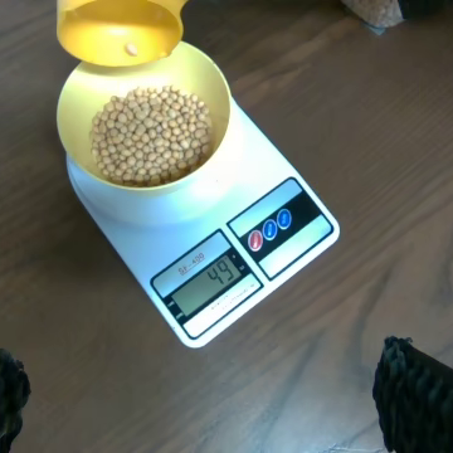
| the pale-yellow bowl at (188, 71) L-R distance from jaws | Left: 0.9 centimeters. |
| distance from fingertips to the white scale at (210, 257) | 21.6 centimeters. |
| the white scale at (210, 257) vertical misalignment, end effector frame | Down: 8.5 centimeters. |
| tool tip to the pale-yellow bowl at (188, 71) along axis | 25.7 centimeters. |
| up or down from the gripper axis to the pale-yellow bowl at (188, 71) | Up. |
